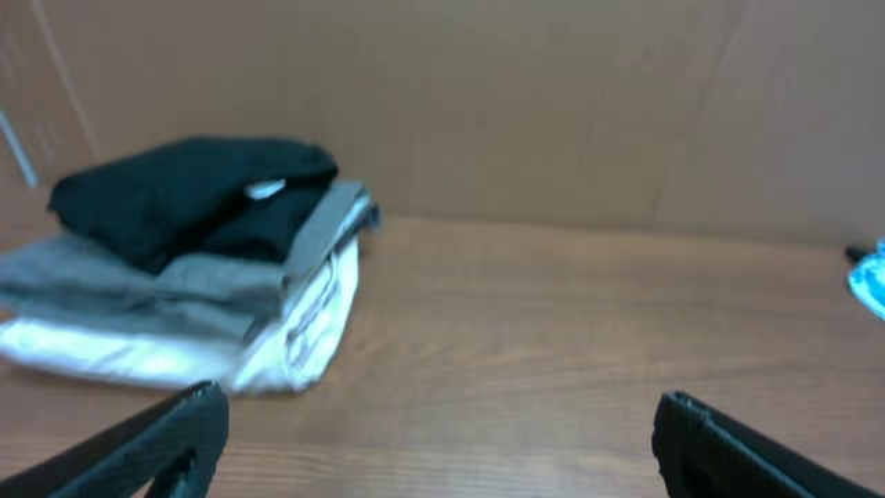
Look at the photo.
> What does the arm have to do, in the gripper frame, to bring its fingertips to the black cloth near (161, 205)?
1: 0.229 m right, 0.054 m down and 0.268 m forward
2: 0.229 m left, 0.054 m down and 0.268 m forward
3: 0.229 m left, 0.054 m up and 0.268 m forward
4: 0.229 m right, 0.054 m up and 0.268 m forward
2
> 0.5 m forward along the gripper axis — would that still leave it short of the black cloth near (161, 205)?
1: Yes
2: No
2
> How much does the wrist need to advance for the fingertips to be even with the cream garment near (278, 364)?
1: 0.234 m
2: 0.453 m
1
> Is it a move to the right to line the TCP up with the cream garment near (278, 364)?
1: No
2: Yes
1
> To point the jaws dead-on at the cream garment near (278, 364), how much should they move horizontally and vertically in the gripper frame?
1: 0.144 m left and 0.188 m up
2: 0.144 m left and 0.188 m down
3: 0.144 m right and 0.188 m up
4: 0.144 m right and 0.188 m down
2
